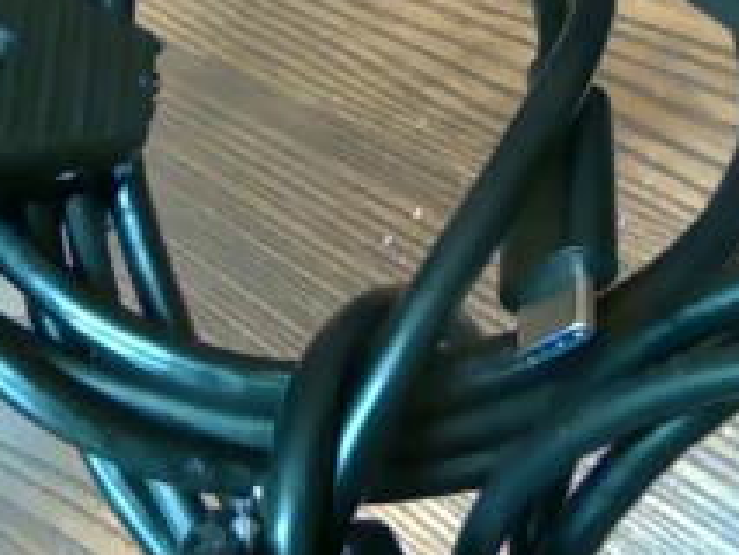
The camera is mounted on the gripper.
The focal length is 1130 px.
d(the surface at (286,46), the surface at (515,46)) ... 2.8 in.
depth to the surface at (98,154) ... 4.4 in.
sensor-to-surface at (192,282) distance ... 12.7 in.
